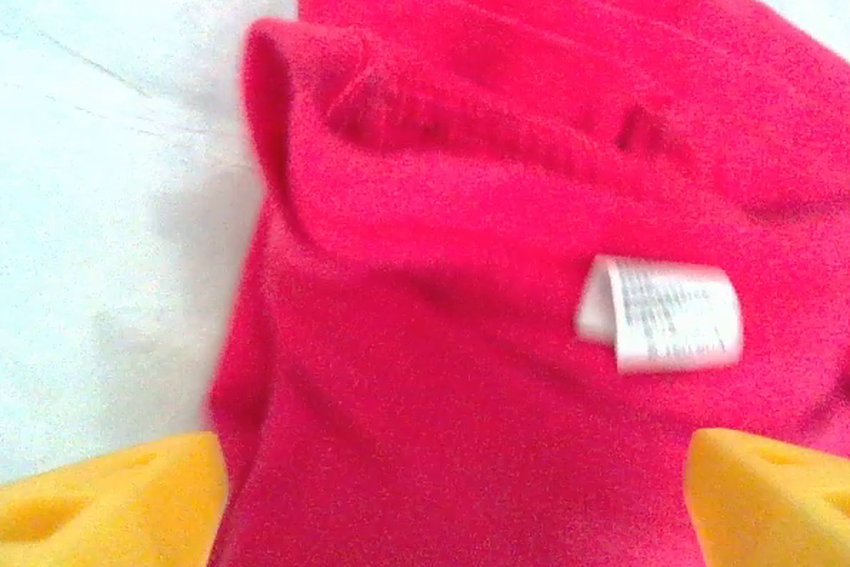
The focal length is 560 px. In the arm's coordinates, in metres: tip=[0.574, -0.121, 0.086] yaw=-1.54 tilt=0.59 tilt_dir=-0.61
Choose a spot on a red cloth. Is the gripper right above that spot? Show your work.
Red cloth: at (535, 74)
Where the gripper would land: (400, 412)
Error right in the picture ≈ 0.030 m
Error up in the picture ≈ 0.074 m
Picture right, in the arm's axes = (cos(yaw), sin(yaw)) = (cos(-1.54), sin(-1.54)) = (0.031, -1.000)
Picture up, in the arm's axes = (-sin(yaw), cos(yaw)) = (1.000, 0.031)
Move = error right × picture right + error up × picture up = 0.030 × (0.031, -1.000) + 0.074 × (1.000, 0.031) = (0.075, -0.028) m
Target = tip + move = (0.574, -0.121) + (0.075, -0.028) = (0.649, -0.149) m
Distance to move = √(0.075² + (-0.028)²) = 0.080 m
Lined up (within 0.02 m)? 0.080 ≥ 0.02, so no
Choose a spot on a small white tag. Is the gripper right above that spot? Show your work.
Small white tag: at (672, 317)
Where the gripper would land: (400, 412)
Error right in the picture ≈ 0.052 m
Error up in the picture ≈ 0.020 m
Picture right, in the arm's axes = (cos(yaw), sin(yaw)) = (cos(-1.54), sin(-1.54)) = (0.031, -1.000)
Picture up, in the arm's axes = (-sin(yaw), cos(yaw)) = (1.000, 0.031)
Move = error right × picture right + error up × picture up = 0.052 × (0.031, -1.000) + 0.020 × (1.000, 0.031) = (0.022, -0.051) m
Target = tip + move = (0.574, -0.121) + (0.022, -0.051) = (0.596, -0.172) m
Distance to move = √(0.022² + (-0.051)²) = 0.056 m
Lined up (within 0.02 m)? 0.056 ≥ 0.02, so no
